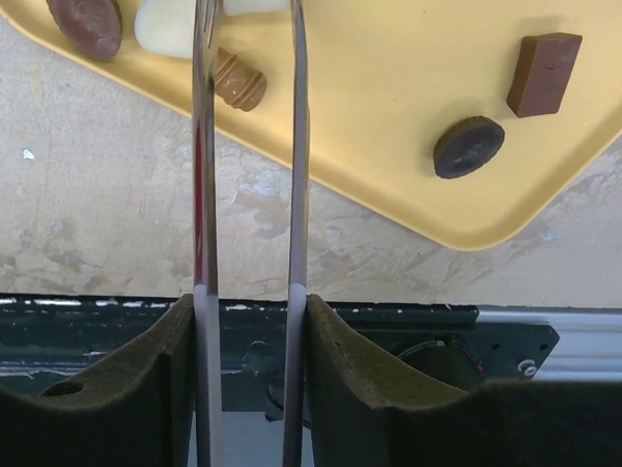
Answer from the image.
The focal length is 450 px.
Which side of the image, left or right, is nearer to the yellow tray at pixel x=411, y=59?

right

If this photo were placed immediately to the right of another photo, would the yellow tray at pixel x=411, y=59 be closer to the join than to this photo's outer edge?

no

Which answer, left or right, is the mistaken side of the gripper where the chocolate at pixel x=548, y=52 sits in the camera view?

left

